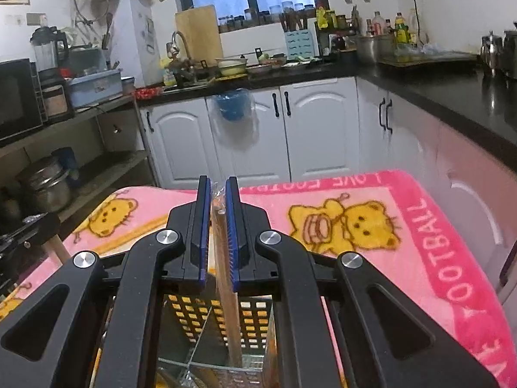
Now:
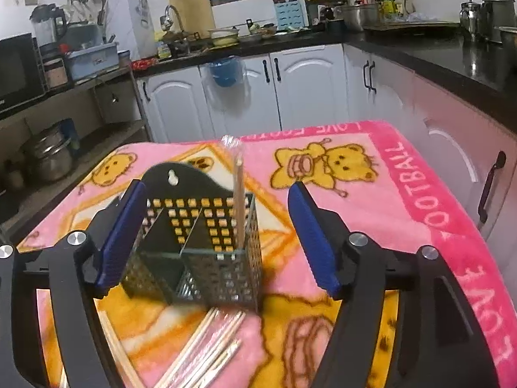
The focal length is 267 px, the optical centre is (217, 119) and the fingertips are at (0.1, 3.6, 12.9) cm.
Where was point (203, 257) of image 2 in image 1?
[213, 369]
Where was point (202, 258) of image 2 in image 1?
[212, 369]
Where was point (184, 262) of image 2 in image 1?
[190, 369]
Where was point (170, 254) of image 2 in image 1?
[175, 362]
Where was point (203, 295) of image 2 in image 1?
out of view
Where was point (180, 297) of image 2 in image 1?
[184, 385]
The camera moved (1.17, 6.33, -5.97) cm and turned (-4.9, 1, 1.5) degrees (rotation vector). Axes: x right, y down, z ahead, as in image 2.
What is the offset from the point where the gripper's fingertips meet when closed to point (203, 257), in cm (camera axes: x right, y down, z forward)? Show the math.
In image 1: (213, 369)
Lens distortion: too large to triangulate
Estimated depth ≈ 21.5 cm
Right of the camera ≈ -1.2 cm
Down from the camera ≈ 12.3 cm
Offset = (right, down, depth) - fingertips = (-1.2, 12.3, 21.5) - (0.1, 3.6, 12.9) = (-1.3, 8.7, 8.6) cm
Between the fingers? no
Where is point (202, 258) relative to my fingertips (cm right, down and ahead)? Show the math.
In image 1: (212, 369)
Lens distortion: too large to triangulate
Estimated depth ≈ 21.6 cm
Right of the camera ≈ -1.3 cm
Down from the camera ≈ 12.5 cm
Offset = (right, down, depth) - fingertips = (-1.3, 12.5, 21.6) - (0.1, 3.6, 12.9) = (-1.4, 8.9, 8.7) cm
Between the fingers? no
